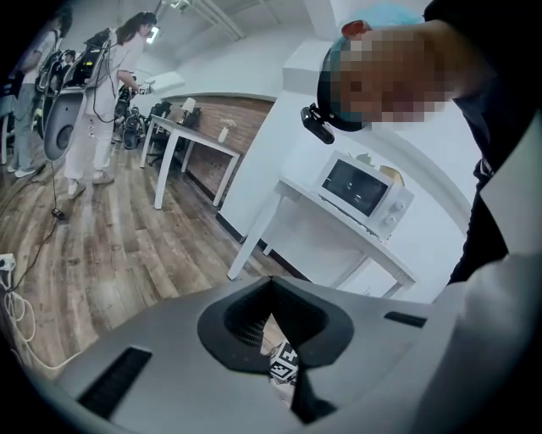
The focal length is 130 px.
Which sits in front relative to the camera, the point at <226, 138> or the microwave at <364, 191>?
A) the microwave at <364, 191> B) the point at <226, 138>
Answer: A) the microwave at <364, 191>
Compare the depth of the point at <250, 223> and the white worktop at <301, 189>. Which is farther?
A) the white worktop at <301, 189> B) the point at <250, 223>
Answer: B) the point at <250, 223>
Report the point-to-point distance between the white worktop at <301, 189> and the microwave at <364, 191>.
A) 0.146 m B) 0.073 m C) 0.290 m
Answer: C) 0.290 m
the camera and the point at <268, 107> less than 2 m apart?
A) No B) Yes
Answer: B) Yes
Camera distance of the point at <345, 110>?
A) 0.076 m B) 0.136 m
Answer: A) 0.076 m
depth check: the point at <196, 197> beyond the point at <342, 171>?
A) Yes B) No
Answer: A) Yes
